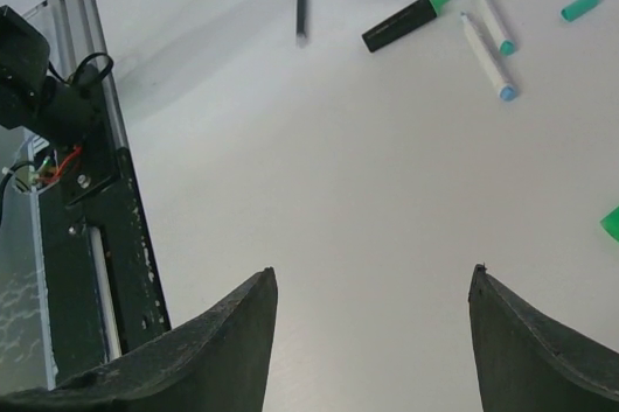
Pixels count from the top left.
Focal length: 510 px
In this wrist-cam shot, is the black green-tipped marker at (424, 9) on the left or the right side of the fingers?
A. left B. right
B

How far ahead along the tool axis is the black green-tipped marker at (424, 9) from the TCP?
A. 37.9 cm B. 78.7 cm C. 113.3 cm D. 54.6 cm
A

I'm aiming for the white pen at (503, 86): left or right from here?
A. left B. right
B

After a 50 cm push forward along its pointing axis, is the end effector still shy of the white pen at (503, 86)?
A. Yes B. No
B

